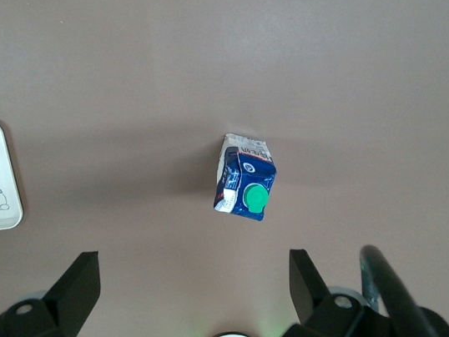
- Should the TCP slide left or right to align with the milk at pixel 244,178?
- Right.
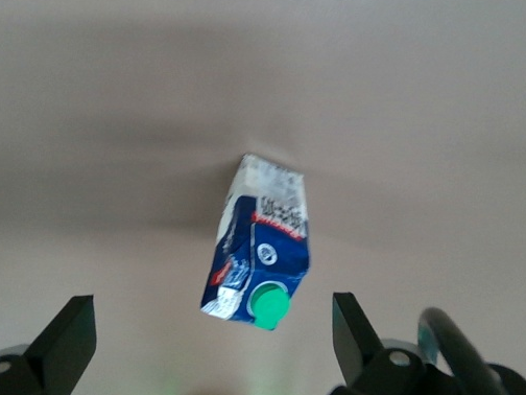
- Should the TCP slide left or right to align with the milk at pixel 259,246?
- Right.
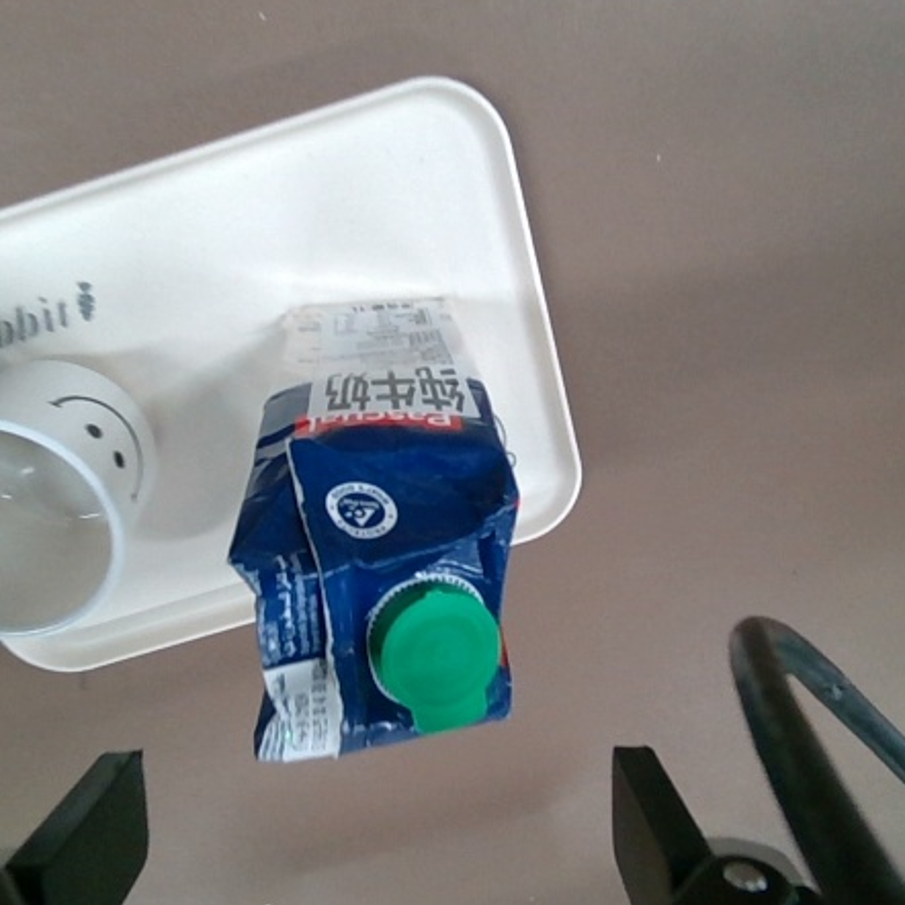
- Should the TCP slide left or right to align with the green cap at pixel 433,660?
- Right.
